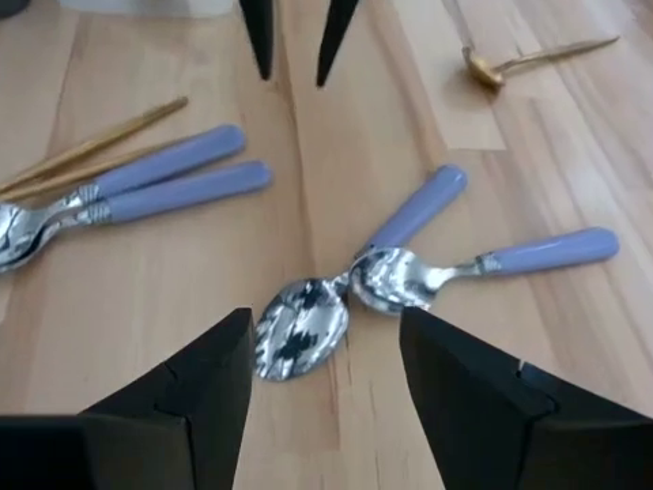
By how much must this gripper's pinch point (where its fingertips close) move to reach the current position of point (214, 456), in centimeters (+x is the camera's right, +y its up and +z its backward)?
(-1.9, -1.3, 4.4)

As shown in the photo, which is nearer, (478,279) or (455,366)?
(455,366)

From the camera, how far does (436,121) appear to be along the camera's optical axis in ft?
0.95

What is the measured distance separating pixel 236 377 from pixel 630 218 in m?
0.28

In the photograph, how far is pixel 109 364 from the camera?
176mm

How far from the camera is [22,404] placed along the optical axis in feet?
0.53

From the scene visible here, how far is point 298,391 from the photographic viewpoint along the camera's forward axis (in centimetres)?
18.6

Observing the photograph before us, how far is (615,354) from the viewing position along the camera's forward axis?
22.6 cm

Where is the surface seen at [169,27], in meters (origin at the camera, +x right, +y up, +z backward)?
(-0.107, 0.148, -0.291)

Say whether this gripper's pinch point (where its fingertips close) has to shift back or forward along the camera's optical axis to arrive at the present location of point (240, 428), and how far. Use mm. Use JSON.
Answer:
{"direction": "back", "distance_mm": 24}

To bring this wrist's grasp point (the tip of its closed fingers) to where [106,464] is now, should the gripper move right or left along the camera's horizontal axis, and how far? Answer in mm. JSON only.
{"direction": "left", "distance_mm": 19}

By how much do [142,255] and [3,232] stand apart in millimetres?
60

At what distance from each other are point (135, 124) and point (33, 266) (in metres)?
0.10

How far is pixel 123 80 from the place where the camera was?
259 mm

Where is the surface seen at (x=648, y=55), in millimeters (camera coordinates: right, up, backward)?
(262, 155, -379)

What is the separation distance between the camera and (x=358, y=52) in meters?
0.31

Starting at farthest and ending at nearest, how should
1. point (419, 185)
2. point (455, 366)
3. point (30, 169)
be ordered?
point (419, 185) → point (30, 169) → point (455, 366)

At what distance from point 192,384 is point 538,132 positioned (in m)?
0.30

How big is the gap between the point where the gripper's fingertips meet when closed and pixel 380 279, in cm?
9.8

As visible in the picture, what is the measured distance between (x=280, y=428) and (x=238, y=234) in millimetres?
94

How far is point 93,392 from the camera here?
0.17 m

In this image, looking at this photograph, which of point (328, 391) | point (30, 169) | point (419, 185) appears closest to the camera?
point (328, 391)

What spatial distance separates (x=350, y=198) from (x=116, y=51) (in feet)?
0.59

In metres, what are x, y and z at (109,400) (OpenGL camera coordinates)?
(-0.030, -0.022, -0.058)

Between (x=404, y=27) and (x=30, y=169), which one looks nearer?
(x=30, y=169)

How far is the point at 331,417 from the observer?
184 millimetres

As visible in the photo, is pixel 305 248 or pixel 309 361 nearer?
pixel 309 361
